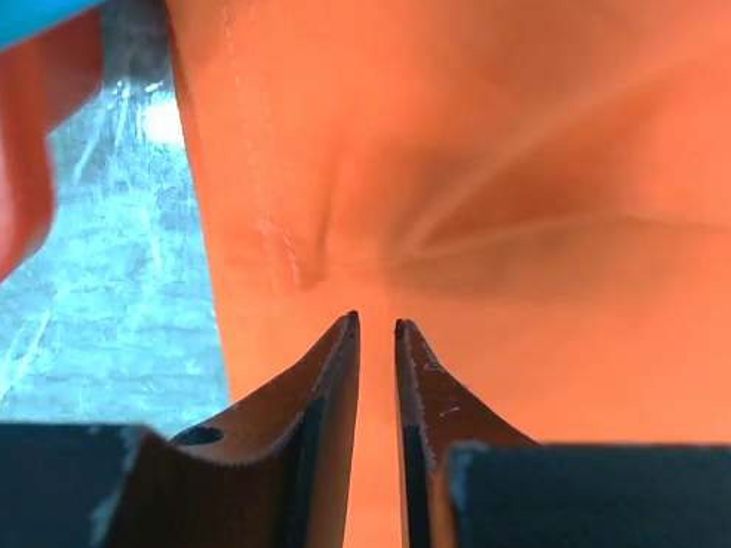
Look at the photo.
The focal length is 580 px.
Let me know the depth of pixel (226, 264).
0.181 meters.

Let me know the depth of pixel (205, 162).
0.165 meters.

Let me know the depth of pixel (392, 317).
0.189 meters.

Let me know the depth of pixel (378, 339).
0.193 meters.

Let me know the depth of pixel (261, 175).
0.166 meters.

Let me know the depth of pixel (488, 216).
0.170 meters.

